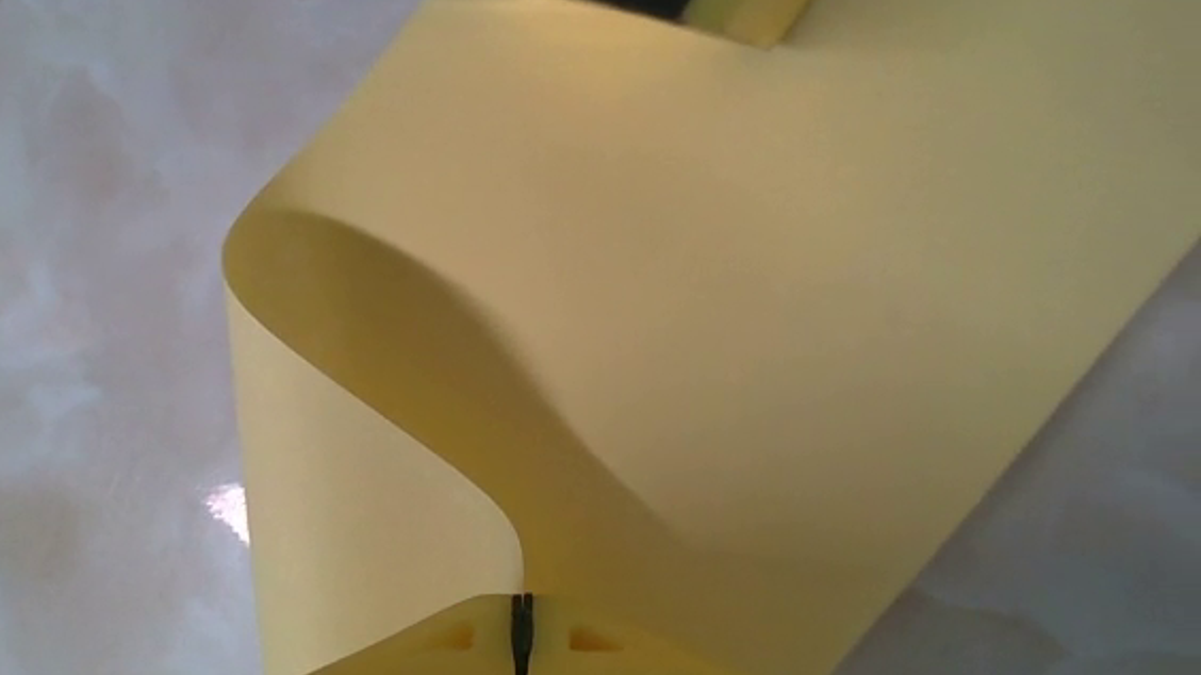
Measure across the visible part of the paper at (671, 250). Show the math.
Actual size ≈ 12.3 cm
Opposite edges: (228, 250), (1185, 250)
Size in pixels = 1185 - 228 = 957 px
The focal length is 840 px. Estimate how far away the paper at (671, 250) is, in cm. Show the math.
Distance from the camera = focal length * actual size / size in pixels = 840 * 12.3 / 957 = 10.8 cm
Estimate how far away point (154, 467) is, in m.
0.13
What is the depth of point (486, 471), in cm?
11.4
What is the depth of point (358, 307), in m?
0.12
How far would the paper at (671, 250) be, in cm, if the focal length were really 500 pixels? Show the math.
Distance from the camera = focal length * actual size / size in pixels = 500 * 12.3 / 957 = 6.4 cm
